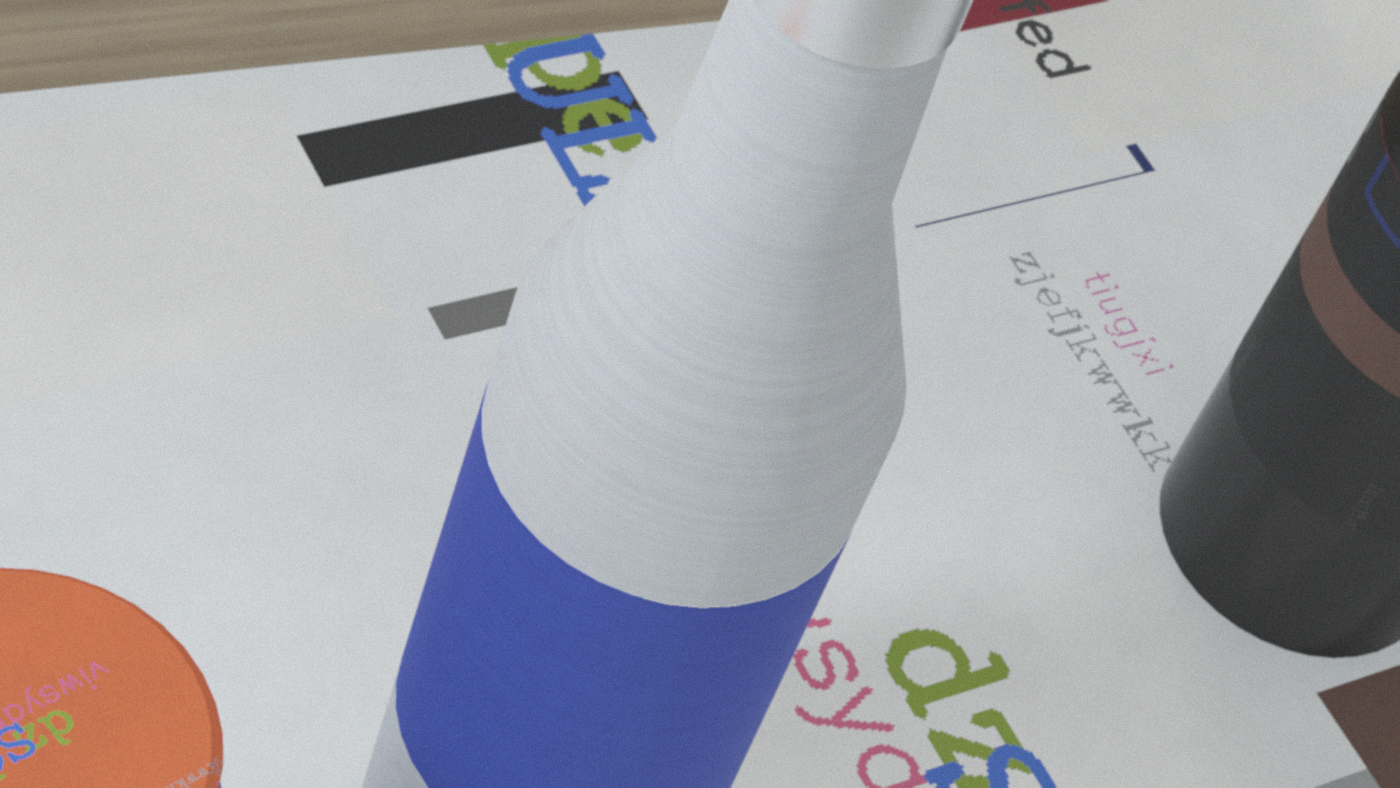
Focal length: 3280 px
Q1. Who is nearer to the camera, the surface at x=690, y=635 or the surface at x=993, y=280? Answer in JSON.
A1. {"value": "surface at x=690, y=635"}

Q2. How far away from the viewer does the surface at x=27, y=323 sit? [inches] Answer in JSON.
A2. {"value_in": 24.8}

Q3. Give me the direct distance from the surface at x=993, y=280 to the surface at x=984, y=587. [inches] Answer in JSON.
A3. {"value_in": 3.3}

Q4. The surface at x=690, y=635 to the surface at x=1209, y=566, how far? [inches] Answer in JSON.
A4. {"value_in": 7.7}

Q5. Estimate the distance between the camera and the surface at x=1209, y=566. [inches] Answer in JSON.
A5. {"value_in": 25.8}

